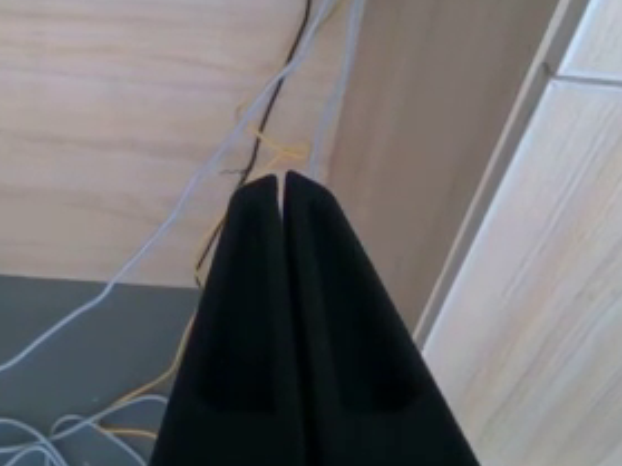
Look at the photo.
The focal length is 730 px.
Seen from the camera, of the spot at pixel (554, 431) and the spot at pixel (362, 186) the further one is the spot at pixel (362, 186).
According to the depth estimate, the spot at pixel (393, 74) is 734 millimetres from the camera.
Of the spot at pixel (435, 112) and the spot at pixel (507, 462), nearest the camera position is the spot at pixel (435, 112).
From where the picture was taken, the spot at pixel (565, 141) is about 438 millimetres away.
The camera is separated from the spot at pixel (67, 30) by 908 millimetres.
